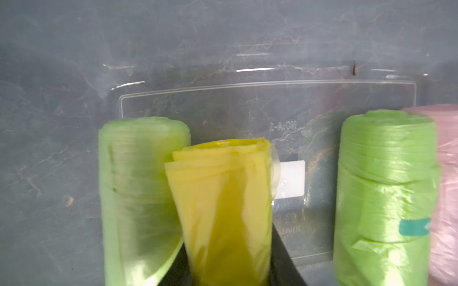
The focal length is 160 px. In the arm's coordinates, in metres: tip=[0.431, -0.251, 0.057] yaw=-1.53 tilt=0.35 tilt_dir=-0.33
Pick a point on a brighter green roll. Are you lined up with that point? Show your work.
Brighter green roll: pixel (388, 177)
Going straight down, the gripper lands at: (224, 193)
Offset right in the picture ~ 0.098 m
Offset up in the picture ~ 0.026 m
Picture right, in the arm's axes = (cos(yaw), sin(yaw)) = (cos(-1.53), sin(-1.53)) = (0.041, -0.999)
Picture up, in the arm's axes = (-sin(yaw), cos(yaw)) = (0.999, 0.041)
Move = offset right * picture right + offset up * picture up = 0.098 * (0.041, -0.999) + 0.026 * (0.999, 0.041) = (0.030, -0.097) m
Target = tip + move = (0.431, -0.251) + (0.030, -0.097) = (0.461, -0.348) m
Length of the move = sqrt(0.030**2 + (-0.097)**2) = 0.102 m
Lined up (within 0.02 m)? 0.102 >= 0.02, so no
